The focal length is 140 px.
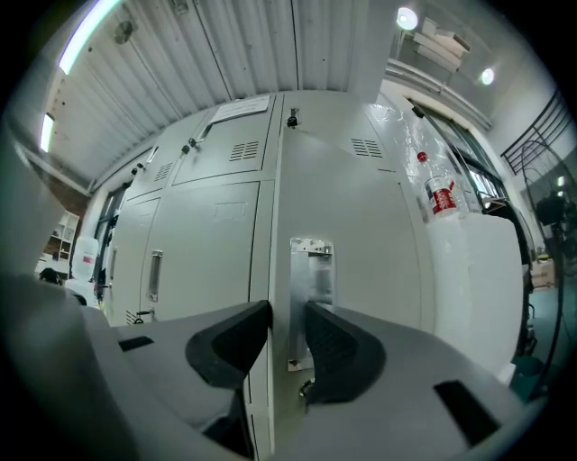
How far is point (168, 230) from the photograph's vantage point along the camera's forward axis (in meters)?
0.241

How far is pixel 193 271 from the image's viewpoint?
209 millimetres

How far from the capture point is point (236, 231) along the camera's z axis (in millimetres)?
224

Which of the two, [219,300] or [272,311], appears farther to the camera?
[219,300]

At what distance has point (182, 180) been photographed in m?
0.282

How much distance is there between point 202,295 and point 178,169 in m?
0.341

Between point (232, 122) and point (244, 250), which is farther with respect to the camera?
point (232, 122)

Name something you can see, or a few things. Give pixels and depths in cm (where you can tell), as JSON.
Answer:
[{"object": "locker door", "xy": [361, 224]}, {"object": "handle plate", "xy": [311, 270], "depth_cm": 10.6}]

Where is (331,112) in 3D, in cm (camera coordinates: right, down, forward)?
(12.6, -35.5, 31.5)

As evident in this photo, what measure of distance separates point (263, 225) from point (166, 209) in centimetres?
25.9

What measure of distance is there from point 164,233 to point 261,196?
0.236 meters

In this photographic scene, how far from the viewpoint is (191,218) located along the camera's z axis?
0.796ft

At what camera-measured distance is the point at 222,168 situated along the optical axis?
27.5 cm

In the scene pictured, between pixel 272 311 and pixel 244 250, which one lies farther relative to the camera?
pixel 244 250

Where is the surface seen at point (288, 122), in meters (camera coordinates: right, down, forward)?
(0.001, -0.262, 0.271)

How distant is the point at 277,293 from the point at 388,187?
27.4cm

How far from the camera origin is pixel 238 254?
21.2 centimetres

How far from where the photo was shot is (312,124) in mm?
299
